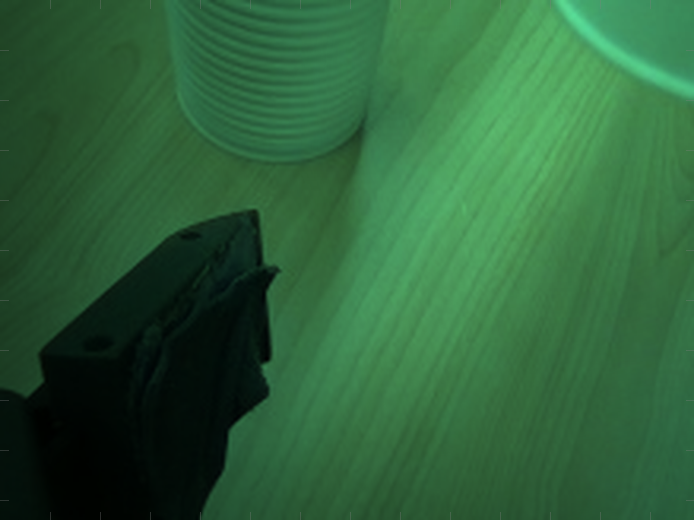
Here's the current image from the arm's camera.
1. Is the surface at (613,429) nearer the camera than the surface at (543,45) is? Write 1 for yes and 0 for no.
1
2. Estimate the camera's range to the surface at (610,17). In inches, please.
5.3 in
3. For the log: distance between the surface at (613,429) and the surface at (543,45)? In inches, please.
7.0 in
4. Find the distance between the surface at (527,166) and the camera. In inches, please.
10.8 in
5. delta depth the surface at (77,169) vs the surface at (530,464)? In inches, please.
1.4 in
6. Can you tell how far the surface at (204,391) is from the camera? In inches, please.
3.3 in
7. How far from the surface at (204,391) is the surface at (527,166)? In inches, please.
8.5 in
